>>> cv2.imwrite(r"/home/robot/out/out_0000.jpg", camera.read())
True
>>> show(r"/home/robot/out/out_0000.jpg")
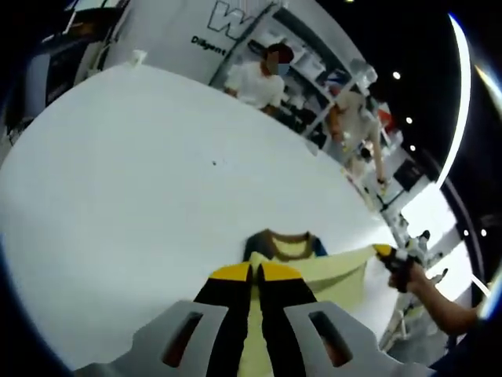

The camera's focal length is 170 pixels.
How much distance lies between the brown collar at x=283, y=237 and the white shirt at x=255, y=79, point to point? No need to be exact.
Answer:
They're about 1.31 metres apart.
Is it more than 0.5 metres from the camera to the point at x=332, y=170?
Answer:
yep
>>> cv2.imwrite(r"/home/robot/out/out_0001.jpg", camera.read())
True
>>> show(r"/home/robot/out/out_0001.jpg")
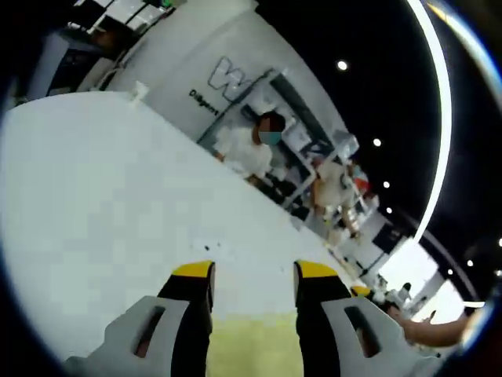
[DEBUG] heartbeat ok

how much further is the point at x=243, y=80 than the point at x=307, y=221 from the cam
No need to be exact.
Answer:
Around 0.63 metres, I think.
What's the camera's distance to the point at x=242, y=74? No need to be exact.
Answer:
1.96 metres from the camera.
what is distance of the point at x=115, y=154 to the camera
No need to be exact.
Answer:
Roughly 0.23 metres from the viewpoint.
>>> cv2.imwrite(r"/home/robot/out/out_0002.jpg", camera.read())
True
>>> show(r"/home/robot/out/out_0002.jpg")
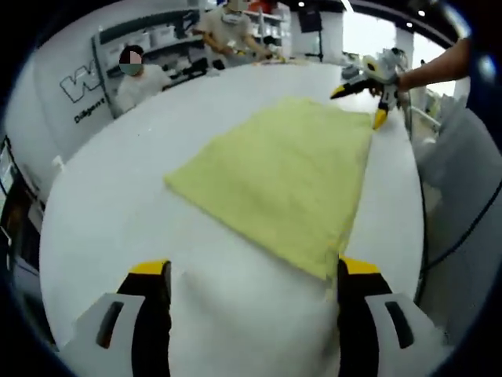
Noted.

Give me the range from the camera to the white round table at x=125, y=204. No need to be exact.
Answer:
Somewhere near 0.19 metres.
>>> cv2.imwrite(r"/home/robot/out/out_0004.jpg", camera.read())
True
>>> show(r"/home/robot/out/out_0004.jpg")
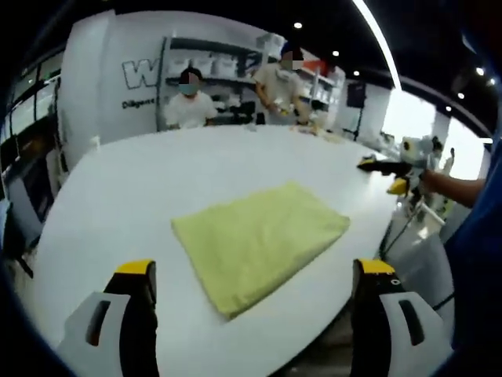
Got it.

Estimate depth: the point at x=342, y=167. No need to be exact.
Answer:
Maybe 0.77 metres.
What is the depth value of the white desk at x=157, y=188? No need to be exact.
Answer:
The white desk at x=157, y=188 sits about 0.40 metres away.
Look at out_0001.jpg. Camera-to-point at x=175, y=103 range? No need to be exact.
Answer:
About 1.87 metres from the camera.
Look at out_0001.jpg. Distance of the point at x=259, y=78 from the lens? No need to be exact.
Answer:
The point at x=259, y=78 sits about 2.04 metres away.
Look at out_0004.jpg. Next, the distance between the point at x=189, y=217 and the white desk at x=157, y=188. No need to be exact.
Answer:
My estimate is 0.16 metres.
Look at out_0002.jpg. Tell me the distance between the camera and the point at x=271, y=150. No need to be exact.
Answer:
Roughly 0.23 metres.
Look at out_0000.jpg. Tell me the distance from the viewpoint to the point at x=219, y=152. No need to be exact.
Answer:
0.39 metres or so.
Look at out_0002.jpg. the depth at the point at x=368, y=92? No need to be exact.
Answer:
Approximately 0.49 metres.
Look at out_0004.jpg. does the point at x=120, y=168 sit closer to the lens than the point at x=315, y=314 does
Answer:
nope
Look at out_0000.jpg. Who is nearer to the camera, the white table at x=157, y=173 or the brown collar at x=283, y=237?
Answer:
The white table.
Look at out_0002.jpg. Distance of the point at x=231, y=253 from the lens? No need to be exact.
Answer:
Roughly 0.14 metres from the viewpoint.
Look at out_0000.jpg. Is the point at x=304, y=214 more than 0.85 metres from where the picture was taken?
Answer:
nope
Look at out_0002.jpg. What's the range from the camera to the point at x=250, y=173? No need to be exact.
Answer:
It's about 0.20 metres away.
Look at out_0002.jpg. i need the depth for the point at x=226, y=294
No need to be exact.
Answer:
0.11 metres from the camera.
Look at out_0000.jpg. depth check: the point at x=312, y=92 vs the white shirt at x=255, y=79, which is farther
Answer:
My answer is the point at x=312, y=92.
